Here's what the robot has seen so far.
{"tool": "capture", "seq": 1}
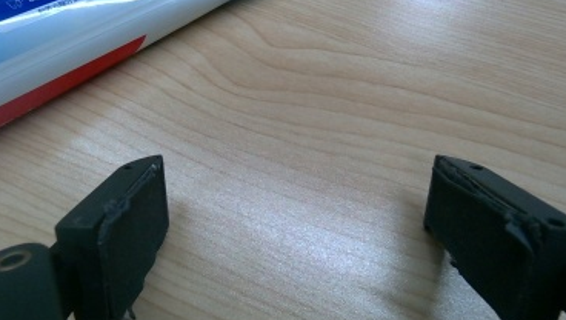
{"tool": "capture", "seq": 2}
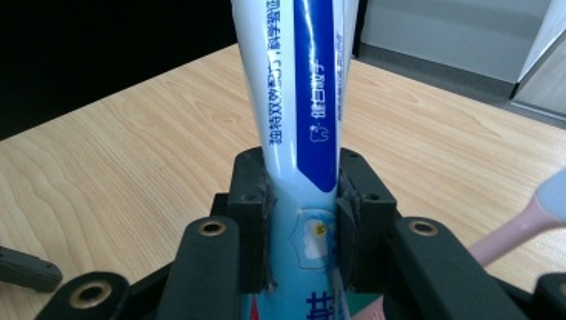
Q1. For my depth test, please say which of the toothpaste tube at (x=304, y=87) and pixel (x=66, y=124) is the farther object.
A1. pixel (x=66, y=124)

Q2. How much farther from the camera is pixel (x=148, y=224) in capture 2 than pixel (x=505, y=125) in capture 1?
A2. 134 millimeters

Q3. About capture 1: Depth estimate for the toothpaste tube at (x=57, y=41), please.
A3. 106 millimeters

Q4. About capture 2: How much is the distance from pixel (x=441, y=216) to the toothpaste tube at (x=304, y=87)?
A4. 215 millimeters

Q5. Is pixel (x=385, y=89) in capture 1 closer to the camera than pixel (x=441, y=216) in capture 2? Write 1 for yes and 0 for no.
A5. 1

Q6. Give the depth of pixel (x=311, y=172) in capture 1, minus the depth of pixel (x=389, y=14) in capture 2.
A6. -1416 millimeters

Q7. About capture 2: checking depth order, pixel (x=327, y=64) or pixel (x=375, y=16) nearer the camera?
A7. pixel (x=327, y=64)

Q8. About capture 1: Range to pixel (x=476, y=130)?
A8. 123 millimeters

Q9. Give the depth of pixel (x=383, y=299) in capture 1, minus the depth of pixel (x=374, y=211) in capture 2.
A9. 22 millimeters

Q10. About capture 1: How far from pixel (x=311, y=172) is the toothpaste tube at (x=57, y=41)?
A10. 95 millimeters

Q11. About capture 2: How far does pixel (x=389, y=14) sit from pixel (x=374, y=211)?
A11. 1669 millimeters

